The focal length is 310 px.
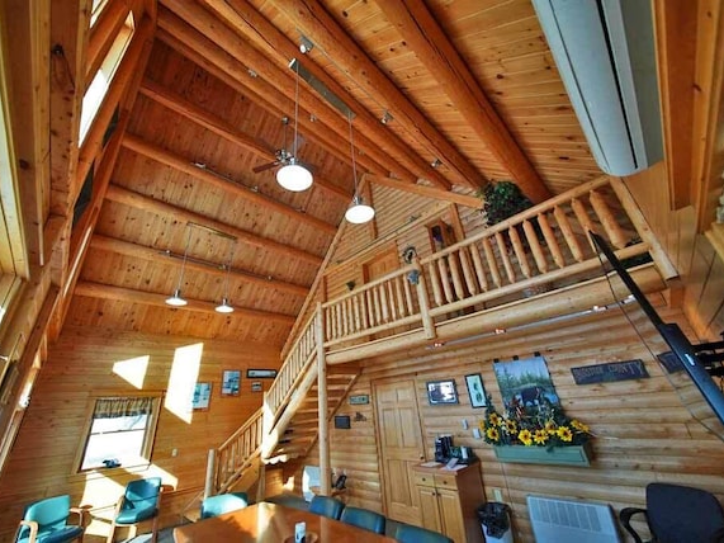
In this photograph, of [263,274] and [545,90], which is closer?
[545,90]

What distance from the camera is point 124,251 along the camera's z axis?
607 cm

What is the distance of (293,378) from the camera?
5981 millimetres

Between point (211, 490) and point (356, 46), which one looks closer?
point (356, 46)

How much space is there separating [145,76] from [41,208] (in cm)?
410

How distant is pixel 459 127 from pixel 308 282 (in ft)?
19.5

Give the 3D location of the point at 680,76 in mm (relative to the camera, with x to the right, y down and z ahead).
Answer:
(822, -504, 811)

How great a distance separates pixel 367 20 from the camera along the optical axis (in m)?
2.83

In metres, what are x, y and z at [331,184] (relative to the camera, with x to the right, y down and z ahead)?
(-0.74, -2.06, 7.25)

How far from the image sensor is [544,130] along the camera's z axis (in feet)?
10.2

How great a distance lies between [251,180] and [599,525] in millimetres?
7710

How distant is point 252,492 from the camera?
7.13m

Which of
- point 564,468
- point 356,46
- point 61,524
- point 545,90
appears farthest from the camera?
point 61,524

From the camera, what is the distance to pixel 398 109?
3621 millimetres

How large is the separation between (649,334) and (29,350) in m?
6.45

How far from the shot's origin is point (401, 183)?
6.85m

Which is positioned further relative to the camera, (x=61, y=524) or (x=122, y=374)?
(x=122, y=374)

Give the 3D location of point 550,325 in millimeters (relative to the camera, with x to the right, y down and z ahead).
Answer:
(2517, 720, 4156)

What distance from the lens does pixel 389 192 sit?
723cm

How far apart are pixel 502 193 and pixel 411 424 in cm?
401

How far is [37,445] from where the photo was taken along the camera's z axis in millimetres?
5368

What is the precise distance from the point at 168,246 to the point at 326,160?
4.06 meters

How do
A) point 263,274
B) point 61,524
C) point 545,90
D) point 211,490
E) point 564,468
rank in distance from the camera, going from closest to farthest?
point 545,90 < point 564,468 < point 61,524 < point 211,490 < point 263,274
